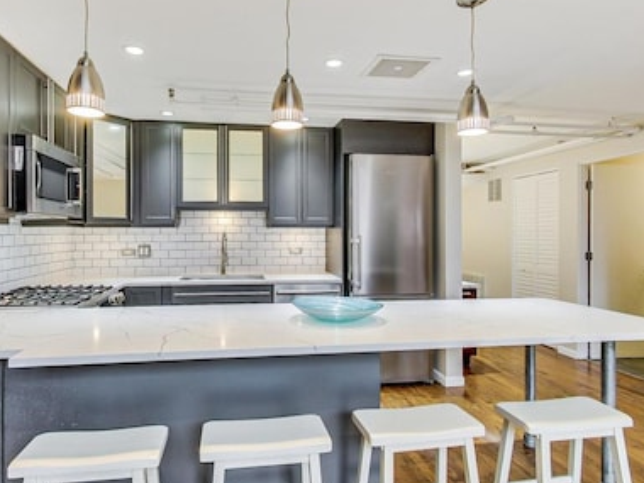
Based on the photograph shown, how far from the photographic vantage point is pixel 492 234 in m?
6.65

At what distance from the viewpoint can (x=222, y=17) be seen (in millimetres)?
2028

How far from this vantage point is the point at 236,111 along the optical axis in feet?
11.7

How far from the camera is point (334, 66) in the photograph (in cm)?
268

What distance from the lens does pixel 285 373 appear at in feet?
6.34

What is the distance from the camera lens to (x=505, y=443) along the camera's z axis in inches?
77.7

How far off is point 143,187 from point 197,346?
271 centimetres

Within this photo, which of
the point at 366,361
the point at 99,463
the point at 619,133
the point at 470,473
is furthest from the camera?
the point at 619,133

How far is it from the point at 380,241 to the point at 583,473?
2.08 m

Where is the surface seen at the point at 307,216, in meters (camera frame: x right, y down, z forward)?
(-0.15, -0.24, 4.22)

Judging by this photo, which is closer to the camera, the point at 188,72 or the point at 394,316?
the point at 394,316

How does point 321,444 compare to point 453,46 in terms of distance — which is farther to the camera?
point 453,46

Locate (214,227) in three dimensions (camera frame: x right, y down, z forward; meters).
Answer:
(-1.06, -0.13, 4.35)

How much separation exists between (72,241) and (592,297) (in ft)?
17.1

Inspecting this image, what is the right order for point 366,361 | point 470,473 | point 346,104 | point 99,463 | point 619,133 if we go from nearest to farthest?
1. point 99,463
2. point 470,473
3. point 366,361
4. point 346,104
5. point 619,133

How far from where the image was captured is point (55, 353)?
1.48m

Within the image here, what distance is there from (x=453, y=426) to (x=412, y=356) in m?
2.37

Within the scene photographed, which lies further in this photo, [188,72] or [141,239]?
[141,239]

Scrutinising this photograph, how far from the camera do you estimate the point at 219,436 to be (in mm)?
1551

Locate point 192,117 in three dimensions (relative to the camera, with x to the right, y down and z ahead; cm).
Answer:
(-114, -108, 385)

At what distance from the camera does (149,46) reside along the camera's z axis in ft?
7.60

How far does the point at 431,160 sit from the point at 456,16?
203cm

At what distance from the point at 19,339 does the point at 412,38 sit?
2.24 meters
